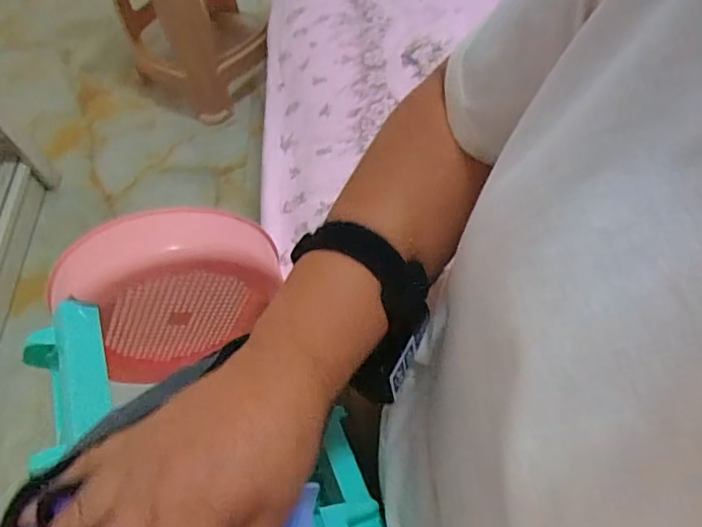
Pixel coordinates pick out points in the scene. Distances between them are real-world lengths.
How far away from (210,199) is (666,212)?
51.64 inches

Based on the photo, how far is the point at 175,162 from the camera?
4.513ft

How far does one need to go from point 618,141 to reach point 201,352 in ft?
1.237

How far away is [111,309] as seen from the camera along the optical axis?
0.360m

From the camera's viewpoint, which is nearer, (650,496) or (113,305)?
(650,496)

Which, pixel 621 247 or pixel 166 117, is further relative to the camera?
pixel 166 117

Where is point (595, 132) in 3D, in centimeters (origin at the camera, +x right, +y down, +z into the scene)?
(8.4, -4.5, 18.1)

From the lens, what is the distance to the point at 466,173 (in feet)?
0.971

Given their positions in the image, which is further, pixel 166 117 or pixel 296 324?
pixel 166 117

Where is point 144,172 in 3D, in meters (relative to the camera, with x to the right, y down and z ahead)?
(-0.520, -0.229, 1.328)

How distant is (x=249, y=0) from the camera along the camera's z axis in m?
1.575

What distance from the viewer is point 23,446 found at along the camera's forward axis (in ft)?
3.569

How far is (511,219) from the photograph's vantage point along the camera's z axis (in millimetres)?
207

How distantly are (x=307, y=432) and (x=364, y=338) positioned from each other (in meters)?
0.054

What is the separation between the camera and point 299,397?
0.802ft

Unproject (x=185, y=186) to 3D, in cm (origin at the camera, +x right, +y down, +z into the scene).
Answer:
(-42.5, -19.7, 135.4)

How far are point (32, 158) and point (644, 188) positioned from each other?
1380mm

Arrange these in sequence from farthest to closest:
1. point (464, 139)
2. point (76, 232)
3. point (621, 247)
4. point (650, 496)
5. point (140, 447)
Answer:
point (76, 232) > point (464, 139) > point (140, 447) > point (621, 247) > point (650, 496)

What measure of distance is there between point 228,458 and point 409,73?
2.146 ft

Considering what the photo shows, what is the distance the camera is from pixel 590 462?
167 millimetres

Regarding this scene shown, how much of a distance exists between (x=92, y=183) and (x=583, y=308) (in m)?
1.403

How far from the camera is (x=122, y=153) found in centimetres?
135.8

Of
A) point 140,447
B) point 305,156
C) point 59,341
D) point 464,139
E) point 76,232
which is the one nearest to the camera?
point 140,447
